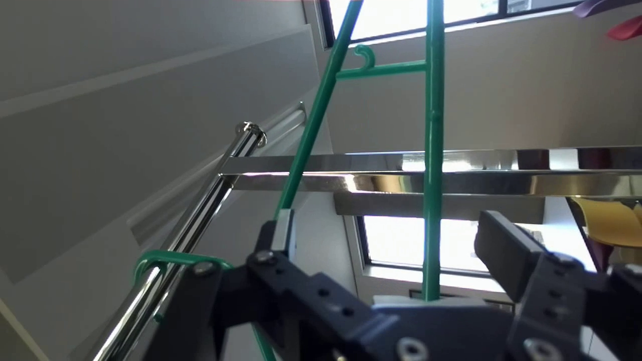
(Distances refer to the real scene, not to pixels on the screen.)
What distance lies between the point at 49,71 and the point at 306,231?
2548mm

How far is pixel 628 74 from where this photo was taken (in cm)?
265.4

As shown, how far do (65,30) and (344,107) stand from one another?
280.1cm

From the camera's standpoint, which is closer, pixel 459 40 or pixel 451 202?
pixel 459 40

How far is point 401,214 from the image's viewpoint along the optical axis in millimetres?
3906

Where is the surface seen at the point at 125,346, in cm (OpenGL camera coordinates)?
(-13.2, -11.5, -23.8)

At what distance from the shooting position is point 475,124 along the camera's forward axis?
320.0 centimetres

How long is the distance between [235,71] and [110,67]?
26.01 inches

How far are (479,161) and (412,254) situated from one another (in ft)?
15.00

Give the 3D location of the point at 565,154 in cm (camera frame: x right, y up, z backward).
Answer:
(16.4, 1.7, -22.5)

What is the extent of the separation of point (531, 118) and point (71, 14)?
328.9cm

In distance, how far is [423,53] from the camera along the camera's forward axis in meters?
3.12

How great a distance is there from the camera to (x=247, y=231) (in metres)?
1.91

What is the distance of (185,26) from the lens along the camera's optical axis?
1455 millimetres

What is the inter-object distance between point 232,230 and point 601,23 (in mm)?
3067

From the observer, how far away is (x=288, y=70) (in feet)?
7.25

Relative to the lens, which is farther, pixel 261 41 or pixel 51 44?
pixel 261 41

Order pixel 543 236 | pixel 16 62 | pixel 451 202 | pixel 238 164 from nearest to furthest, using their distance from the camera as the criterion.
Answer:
pixel 238 164
pixel 16 62
pixel 543 236
pixel 451 202

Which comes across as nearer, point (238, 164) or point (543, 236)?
point (238, 164)

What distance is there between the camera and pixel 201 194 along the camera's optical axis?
0.32m

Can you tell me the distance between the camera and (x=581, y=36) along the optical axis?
8.742ft

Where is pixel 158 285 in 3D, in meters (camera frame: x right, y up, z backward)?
(-0.121, -0.081, -0.265)

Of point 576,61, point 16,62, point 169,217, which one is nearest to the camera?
point 16,62
